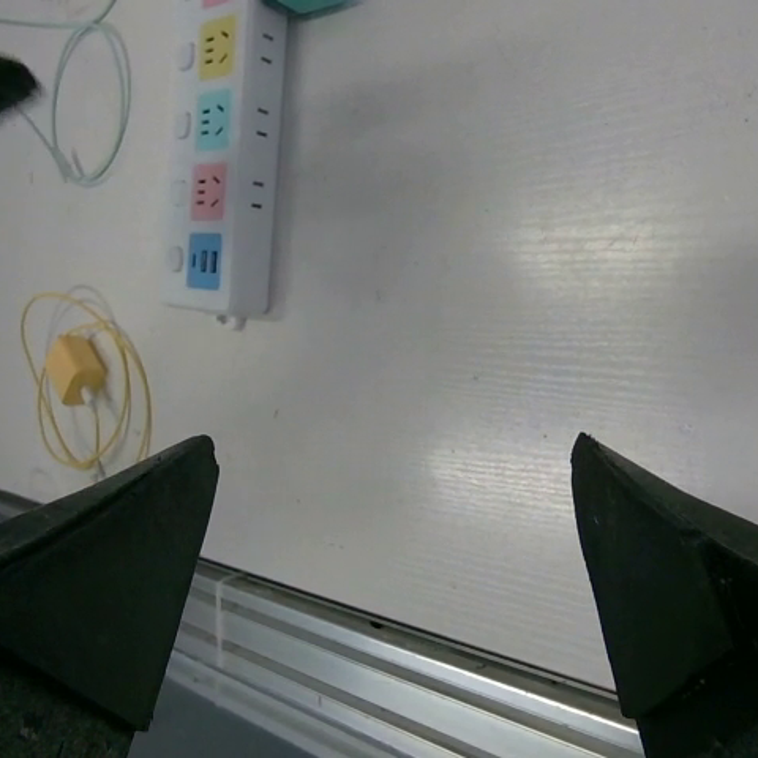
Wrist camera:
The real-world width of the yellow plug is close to 5 centimetres.
